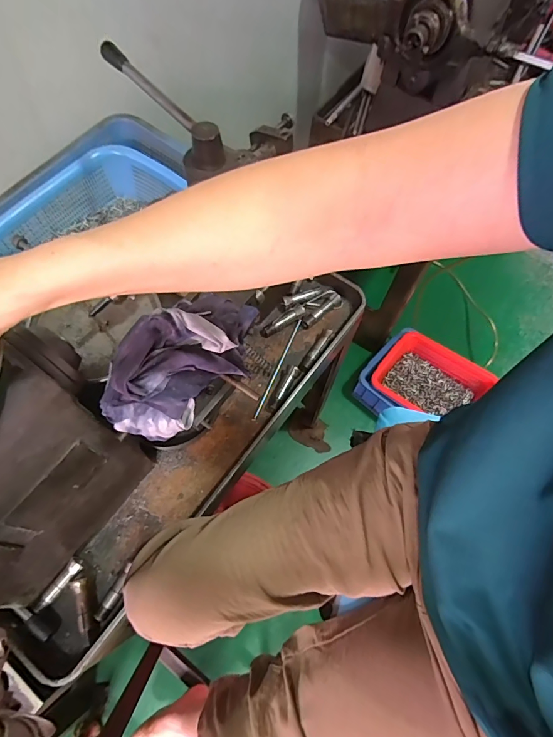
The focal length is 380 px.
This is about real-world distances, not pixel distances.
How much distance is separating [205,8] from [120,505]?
987 mm

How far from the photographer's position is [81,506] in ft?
1.442

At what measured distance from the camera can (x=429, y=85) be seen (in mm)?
688

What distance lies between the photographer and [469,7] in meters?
0.604

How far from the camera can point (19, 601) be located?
432mm

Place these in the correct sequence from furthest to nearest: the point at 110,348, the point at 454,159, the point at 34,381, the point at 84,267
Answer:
the point at 110,348
the point at 34,381
the point at 84,267
the point at 454,159

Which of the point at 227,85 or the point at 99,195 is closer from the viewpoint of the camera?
the point at 99,195

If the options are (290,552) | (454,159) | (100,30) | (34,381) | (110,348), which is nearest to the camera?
(454,159)

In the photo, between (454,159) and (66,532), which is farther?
(66,532)

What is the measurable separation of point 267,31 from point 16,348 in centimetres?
107.4

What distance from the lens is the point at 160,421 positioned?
0.364 m

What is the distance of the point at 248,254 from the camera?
0.229m

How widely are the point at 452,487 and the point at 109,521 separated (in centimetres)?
45.3

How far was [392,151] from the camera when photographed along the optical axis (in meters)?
0.205

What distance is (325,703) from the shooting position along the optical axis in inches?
15.50

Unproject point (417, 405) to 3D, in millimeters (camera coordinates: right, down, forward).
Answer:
(440, 120, 1191)

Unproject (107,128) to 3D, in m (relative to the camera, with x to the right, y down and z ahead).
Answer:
(-0.275, -0.387, 0.631)

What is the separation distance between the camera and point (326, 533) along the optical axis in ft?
1.214

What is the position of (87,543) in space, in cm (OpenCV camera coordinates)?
(-25.8, 23.9, 49.9)

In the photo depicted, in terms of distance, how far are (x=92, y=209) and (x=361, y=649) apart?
768mm

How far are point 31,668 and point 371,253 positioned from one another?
0.567 metres

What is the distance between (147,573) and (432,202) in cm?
40.6

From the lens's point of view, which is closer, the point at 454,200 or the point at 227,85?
the point at 454,200
